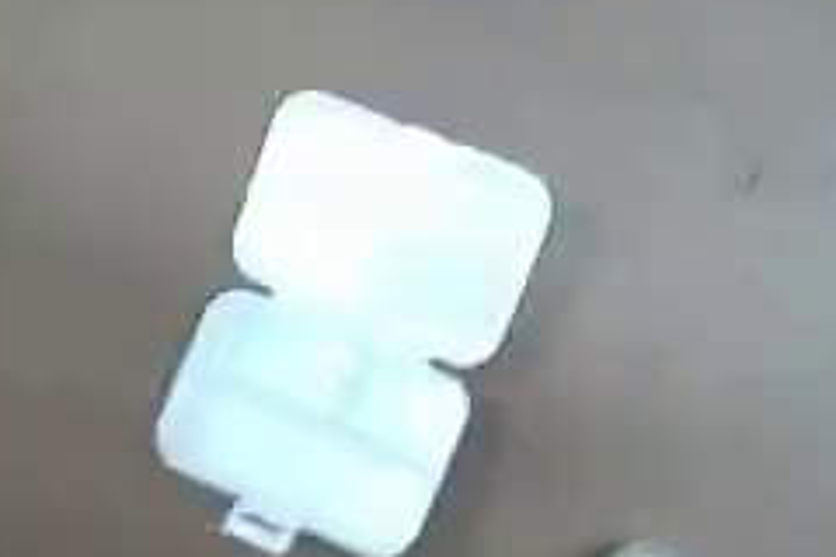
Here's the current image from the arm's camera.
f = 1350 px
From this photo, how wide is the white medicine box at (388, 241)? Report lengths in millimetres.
about 99 mm
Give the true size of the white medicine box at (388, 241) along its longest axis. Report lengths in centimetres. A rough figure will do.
about 17 cm
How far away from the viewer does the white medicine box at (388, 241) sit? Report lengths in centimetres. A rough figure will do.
about 50 cm
